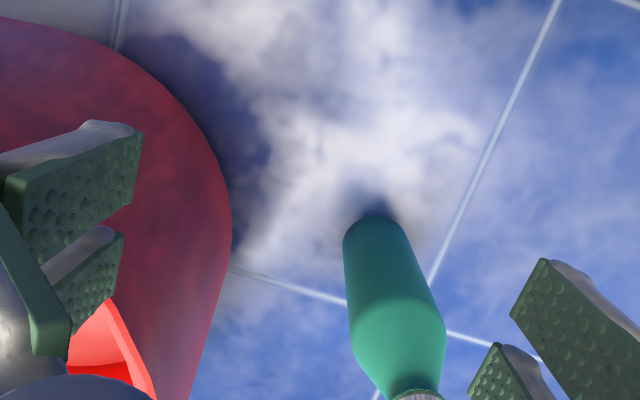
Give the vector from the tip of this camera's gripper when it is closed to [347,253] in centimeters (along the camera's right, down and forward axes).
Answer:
(2.2, 2.2, 23.4)

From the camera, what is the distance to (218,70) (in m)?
0.359

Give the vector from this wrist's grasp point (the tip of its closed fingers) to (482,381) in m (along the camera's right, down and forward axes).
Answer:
(0.048, 0.033, 0.005)

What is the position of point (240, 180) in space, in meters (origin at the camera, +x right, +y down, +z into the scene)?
(-0.070, -0.017, 0.389)

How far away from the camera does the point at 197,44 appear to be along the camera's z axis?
0.353m

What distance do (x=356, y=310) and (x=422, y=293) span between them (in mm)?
43

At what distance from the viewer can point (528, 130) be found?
1.222 feet

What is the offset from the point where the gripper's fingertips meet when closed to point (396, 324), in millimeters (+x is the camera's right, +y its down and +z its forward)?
(43, 49, 122)

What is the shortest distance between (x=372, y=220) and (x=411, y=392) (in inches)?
7.37

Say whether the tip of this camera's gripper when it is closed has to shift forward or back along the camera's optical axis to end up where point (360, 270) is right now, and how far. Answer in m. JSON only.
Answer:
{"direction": "forward", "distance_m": 0.186}

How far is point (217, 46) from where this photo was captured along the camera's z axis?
1.159ft

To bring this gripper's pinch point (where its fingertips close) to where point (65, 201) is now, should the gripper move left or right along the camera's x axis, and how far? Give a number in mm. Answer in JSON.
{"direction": "left", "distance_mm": 49}

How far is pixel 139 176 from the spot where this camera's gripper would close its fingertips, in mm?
131

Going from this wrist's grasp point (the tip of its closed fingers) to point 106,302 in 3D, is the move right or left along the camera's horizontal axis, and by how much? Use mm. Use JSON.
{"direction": "left", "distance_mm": 68}

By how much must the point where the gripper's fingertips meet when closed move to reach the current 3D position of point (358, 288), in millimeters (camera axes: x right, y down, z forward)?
(25, 38, 168)

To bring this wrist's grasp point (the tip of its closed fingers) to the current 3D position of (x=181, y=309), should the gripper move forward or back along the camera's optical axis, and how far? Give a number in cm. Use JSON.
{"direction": "forward", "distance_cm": 9.1}

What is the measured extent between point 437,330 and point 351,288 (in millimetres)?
71

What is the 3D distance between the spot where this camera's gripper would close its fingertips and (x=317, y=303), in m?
0.312

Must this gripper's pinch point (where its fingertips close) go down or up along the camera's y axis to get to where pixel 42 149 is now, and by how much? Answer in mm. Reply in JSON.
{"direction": "up", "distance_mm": 31}

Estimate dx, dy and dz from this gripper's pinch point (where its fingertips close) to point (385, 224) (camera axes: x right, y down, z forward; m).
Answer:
(0.055, -0.001, 0.248)
